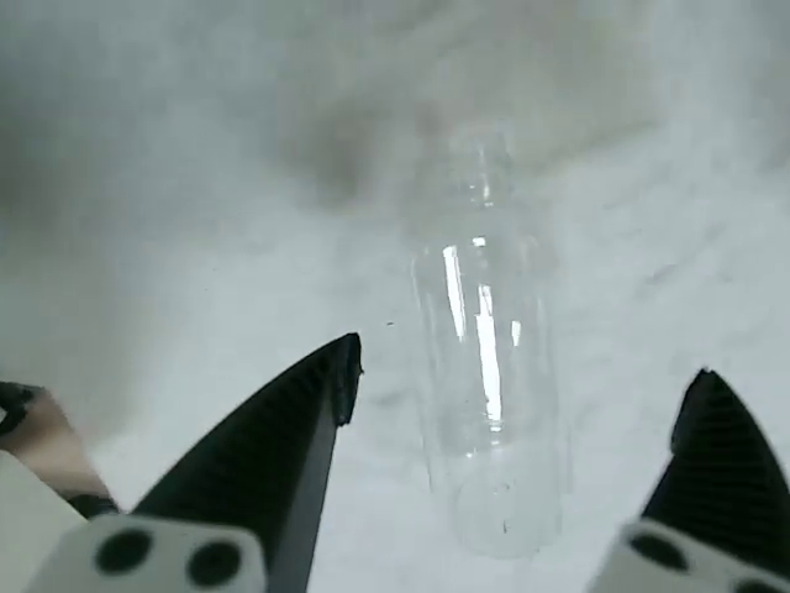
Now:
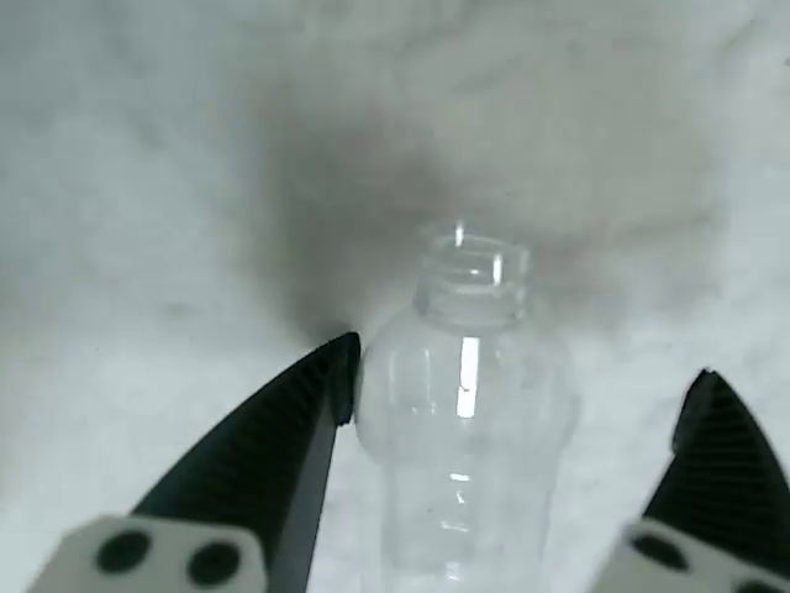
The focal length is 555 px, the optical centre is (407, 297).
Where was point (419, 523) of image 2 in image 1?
[458, 422]
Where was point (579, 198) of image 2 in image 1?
[539, 132]
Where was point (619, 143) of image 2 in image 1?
[561, 85]
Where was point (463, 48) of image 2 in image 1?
[433, 32]
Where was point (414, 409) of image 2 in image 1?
[439, 323]
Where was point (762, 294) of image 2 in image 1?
[699, 189]
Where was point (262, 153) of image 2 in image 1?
[298, 133]
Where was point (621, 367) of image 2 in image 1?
[597, 265]
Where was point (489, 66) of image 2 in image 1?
[454, 42]
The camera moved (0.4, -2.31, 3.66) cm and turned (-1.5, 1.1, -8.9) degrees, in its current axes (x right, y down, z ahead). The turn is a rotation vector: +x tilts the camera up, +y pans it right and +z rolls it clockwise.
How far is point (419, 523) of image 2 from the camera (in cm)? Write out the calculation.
Same point in image 1: (458, 422)
Lens distortion: small
Without the rotation = (458, 422) rotated by (1.5, -1.1, 8.9) degrees = (428, 412)
Shift in y = 412 - 523 = -111 px
Pixels from centre = 412 - 297 = 115 px
Depth = (focal length · move down - pixels from centre · move ahead) / shift = (555 · (-2.31) - 115 · 3.66) / (-111) = (-1282.05 - 420.9) / (-111) = -1702.95 / (-111) = 15.3 cm
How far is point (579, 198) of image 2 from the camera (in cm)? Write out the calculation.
Same point in image 1: (539, 132)
Lens distortion: small
Without the rotation = (539, 132) rotated by (1.5, -1.1, 8.9) degrees = (554, 139)
Shift in y = 139 - 198 = -59 px
Pixels from centre = 139 - 297 = -158 px
Depth = (focal length · move down - pixels from centre · move ahead) / shift = (555 · (-2.31) - (-158) · 3.66) / (-59) = (-1282.05 - (-578.28)) / (-59) = -703.77 / (-59) = 11.9 cm
